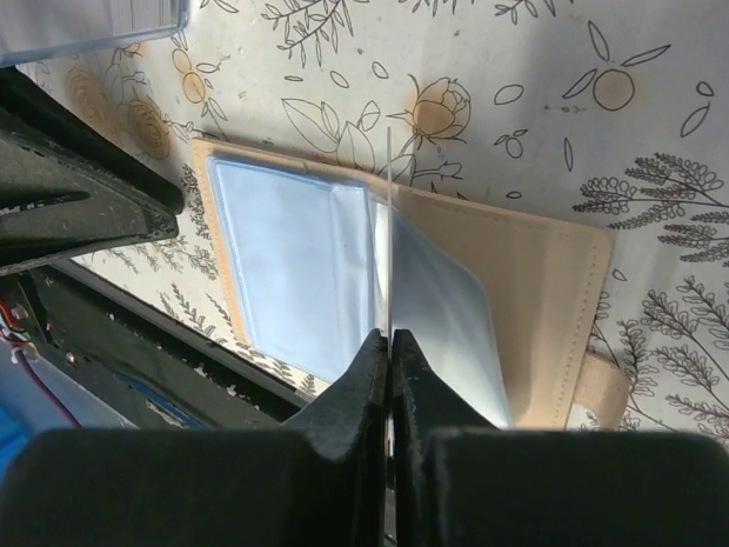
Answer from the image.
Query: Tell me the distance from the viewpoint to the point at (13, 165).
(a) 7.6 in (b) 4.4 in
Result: (a) 7.6 in
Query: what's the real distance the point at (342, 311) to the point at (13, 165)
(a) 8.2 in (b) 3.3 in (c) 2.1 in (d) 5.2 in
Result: (d) 5.2 in
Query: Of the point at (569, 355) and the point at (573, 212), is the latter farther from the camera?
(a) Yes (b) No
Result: (b) No
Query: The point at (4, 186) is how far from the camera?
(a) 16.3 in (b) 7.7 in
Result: (b) 7.7 in
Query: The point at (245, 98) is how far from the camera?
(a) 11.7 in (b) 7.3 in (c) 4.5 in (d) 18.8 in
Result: (b) 7.3 in
